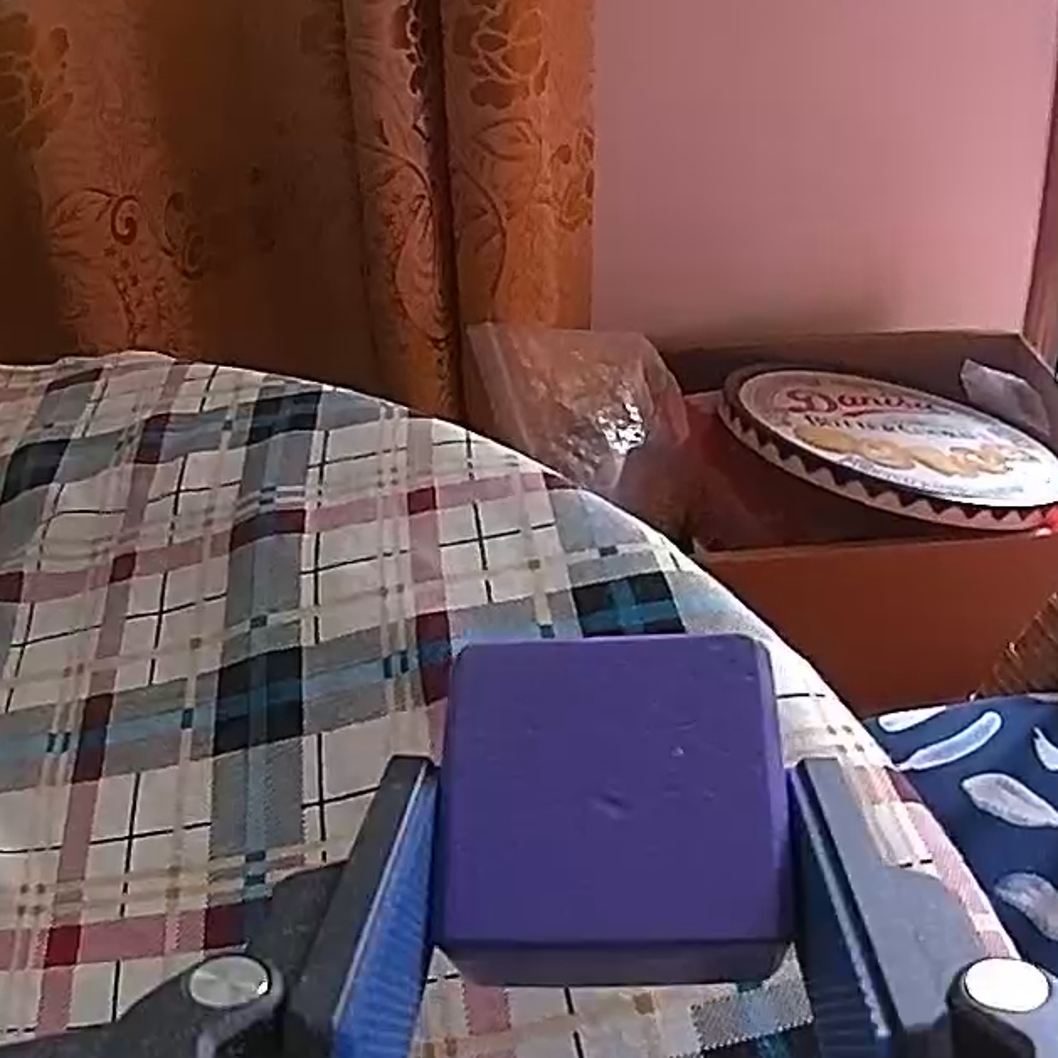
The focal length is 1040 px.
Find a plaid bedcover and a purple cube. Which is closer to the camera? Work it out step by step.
Plaid bedcover: at (39, 663), depth ≈ 22.5 cm
Purple cube: at (609, 806), depth ≈ 10.9 cm
Compare the depths: 10.9 < 22.5
Closer: purple cube
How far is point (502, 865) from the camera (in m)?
0.105
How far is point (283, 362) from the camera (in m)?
0.643
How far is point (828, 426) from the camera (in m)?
0.692
